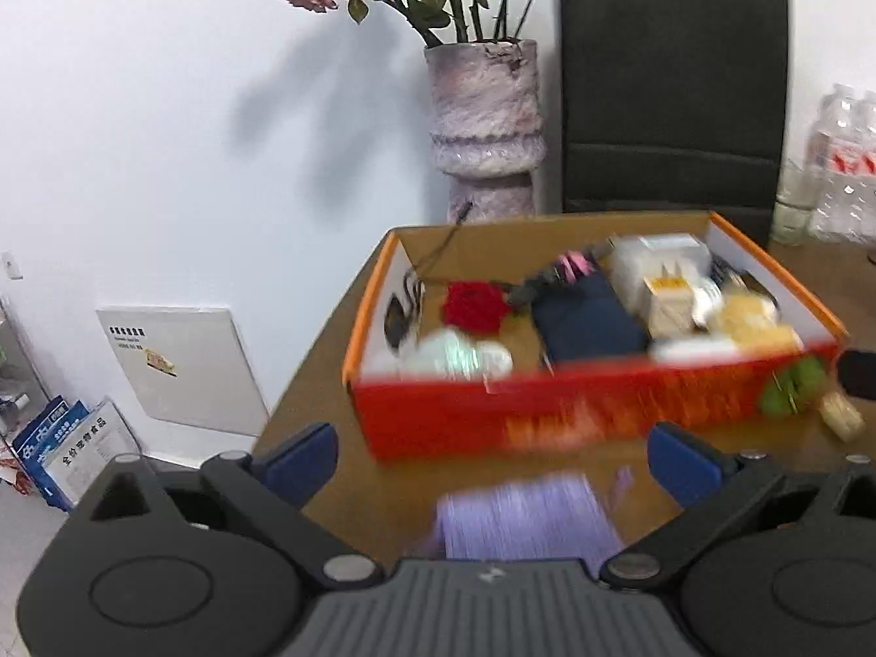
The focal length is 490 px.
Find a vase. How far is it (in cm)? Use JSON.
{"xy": [488, 144], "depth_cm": 48.7}
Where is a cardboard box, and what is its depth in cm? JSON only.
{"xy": [568, 406], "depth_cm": 27.0}
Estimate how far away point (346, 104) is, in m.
0.598
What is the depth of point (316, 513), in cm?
26.3
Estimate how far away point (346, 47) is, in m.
0.557
